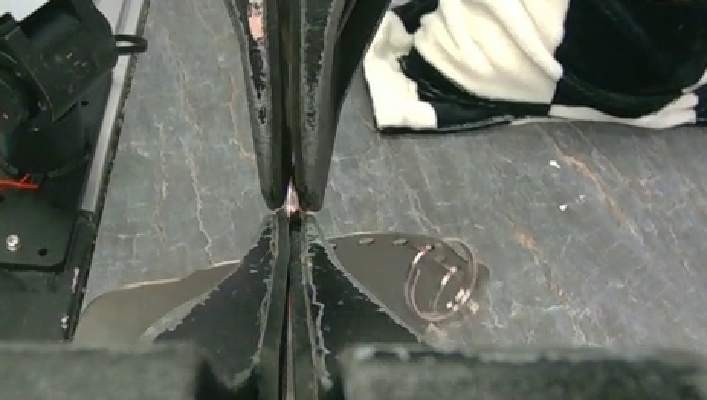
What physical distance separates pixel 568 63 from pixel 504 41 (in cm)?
5.7

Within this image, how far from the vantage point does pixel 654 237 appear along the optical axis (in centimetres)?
58.3

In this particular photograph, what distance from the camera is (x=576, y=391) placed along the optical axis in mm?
34

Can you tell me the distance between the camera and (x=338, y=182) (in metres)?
0.541

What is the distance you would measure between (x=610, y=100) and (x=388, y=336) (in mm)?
568

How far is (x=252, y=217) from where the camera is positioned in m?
0.504

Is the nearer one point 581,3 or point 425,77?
point 581,3

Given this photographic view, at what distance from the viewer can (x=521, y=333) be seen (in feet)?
1.639

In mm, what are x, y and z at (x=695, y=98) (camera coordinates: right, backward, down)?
(320, -642, -97)

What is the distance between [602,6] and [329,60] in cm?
45.6

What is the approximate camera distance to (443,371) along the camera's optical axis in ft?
0.110

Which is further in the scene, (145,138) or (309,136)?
(145,138)

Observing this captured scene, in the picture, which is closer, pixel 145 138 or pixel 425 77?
pixel 145 138

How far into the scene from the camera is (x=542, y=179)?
59.3 centimetres

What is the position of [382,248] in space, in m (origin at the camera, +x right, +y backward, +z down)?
(0.021, -0.514, 0.036)

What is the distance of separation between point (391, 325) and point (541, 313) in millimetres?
452

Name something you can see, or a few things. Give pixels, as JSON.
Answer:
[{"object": "keyring", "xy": [442, 281]}]

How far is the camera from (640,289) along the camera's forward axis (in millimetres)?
548
